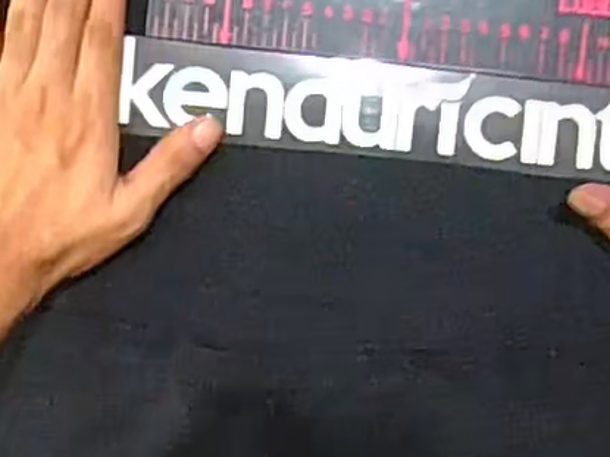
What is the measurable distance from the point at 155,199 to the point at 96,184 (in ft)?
0.094

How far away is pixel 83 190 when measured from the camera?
1.390 ft

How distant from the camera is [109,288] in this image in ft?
1.537

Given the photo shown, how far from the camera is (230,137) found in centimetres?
45.0

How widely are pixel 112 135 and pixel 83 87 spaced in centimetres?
2.7

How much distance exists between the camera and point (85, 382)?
47.3 cm

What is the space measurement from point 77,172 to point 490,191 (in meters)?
0.207

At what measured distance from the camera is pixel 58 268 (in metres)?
0.428

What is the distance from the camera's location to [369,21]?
0.439 meters

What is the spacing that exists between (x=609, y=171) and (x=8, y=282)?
0.298 m

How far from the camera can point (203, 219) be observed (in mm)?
460

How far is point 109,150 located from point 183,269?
75 millimetres

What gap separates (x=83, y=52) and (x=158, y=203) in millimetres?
82

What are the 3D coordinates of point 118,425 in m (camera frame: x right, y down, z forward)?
(-0.098, 0.103, 0.473)

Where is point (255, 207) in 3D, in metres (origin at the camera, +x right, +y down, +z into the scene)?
(-0.026, -0.011, 0.458)

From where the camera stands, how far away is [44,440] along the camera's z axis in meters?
0.475

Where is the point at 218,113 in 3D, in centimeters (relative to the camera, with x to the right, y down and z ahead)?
(-4.4, -5.8, 44.7)

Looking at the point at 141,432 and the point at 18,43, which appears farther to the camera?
the point at 141,432

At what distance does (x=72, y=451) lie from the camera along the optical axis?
1.558ft

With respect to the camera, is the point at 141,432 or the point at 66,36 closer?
the point at 66,36
